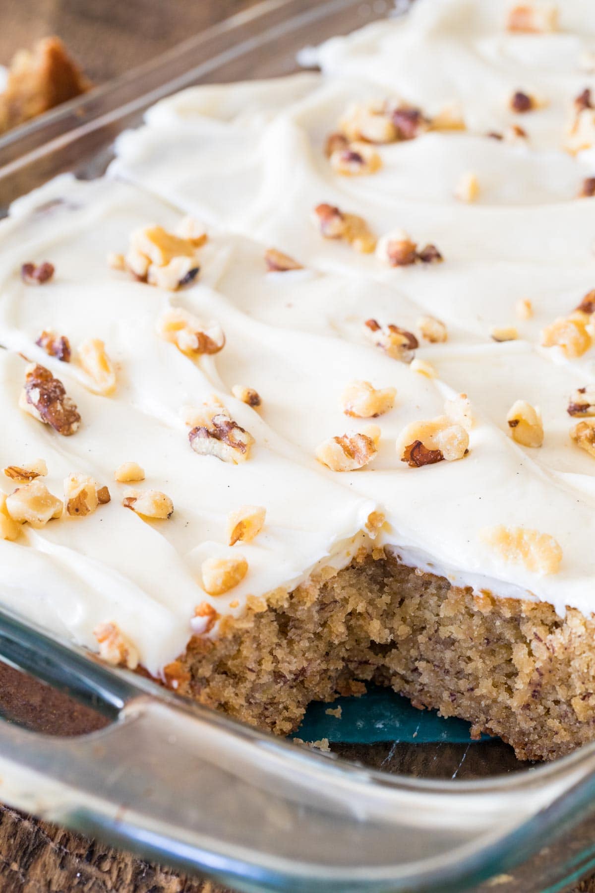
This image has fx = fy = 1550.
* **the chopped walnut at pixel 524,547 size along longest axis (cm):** 1.6
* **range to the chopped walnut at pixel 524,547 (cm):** 29.2
